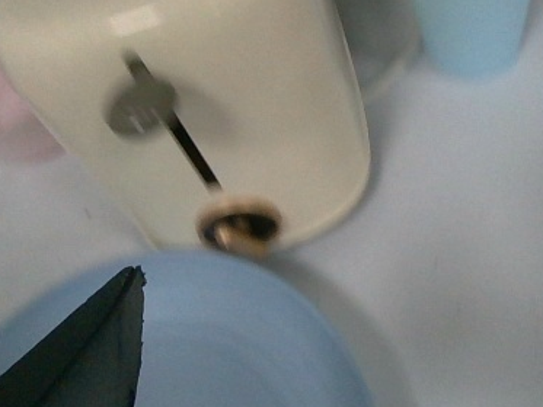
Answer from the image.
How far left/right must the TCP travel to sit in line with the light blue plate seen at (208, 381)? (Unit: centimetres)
Left: 5.4 centimeters
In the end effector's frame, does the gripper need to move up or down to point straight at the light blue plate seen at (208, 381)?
Down
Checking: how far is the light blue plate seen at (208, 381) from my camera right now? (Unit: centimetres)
About 26.4 centimeters
